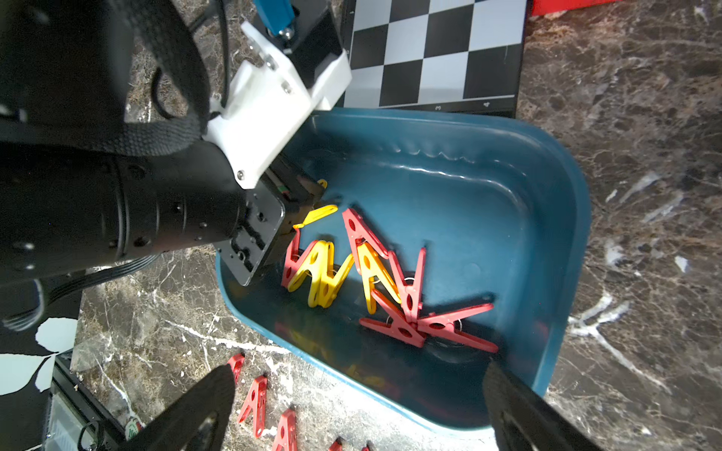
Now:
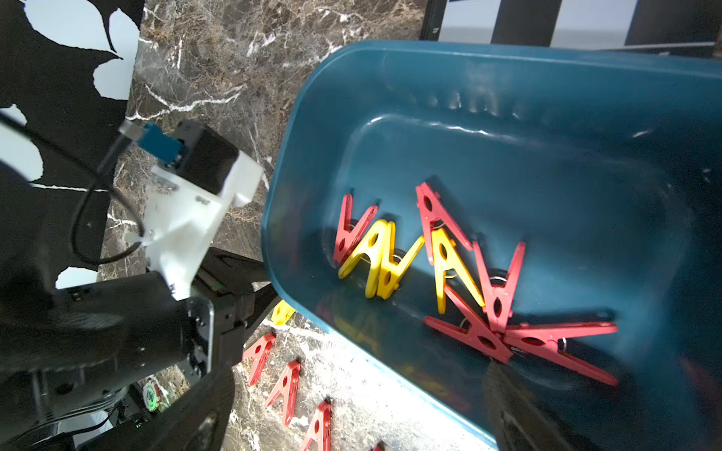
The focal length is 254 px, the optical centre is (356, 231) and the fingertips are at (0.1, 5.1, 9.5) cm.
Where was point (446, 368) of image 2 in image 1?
[380, 360]
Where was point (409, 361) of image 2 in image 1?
[352, 360]
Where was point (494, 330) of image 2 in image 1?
[409, 321]
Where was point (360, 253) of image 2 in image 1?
[304, 270]
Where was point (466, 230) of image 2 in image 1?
[384, 243]
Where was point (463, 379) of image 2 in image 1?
[392, 366]
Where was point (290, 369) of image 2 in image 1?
[257, 383]
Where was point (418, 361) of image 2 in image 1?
[358, 359]
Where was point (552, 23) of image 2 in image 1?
[417, 85]
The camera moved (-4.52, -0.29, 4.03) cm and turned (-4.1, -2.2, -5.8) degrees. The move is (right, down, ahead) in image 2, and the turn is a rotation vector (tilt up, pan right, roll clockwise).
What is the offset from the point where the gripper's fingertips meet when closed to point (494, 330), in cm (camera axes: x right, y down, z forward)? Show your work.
Match in image 1: (409, 321)
Lens distortion: small
Without the rotation = (409, 321) rotated by (4.1, 2.2, 5.8) degrees = (410, 307)
Shift in x = 410 - 494 = -84 px
Pixels from centre = 410 - 356 = 54 px
Depth = (focal length × move right - pixels from centre × move ahead) / shift = (254 × (-4.52) - 54 × 4.03) / (-84) = (-1148.08 - 217.62) / (-84) = -1365.7 / (-84) = 16.3 cm
Right of the camera ≈ 8.8 cm
Down from the camera ≈ 5.9 cm
Offset = (right, down, depth) - fingertips = (8.8, 5.9, 16.3) - (0.1, 5.1, 9.5) = (8.7, 0.8, 6.8) cm
Between the fingers? no
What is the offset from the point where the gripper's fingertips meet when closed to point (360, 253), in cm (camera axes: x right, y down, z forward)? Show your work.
Match in image 1: (304, 270)
Lens distortion: small
Without the rotation = (304, 270) rotated by (4.1, 2.2, 5.8) degrees = (312, 247)
Shift in x = 312 - 360 = -48 px
Pixels from centre = 312 - 356 = -44 px
Depth = (focal length × move right - pixels from centre × move ahead) / shift = (254 × (-4.52) - (-44) × 4.03) / (-48) = (-1148.08 - (-177.32)) / (-48) = -970.76 / (-48) = 20.2 cm
Right of the camera = (x - centre x) × depth / focal length = (360 - 356) × 20.2 / 254 = 0.3 cm
Down from the camera = (y - centre y) × depth / focal length = (253 - 231) × 20.2 / 254 = 1.7 cm
Offset = (right, down, depth) - fingertips = (0.3, 1.7, 20.2) - (0.1, 5.1, 9.5) = (0.2, -3.4, 10.7) cm
Between the fingers? no
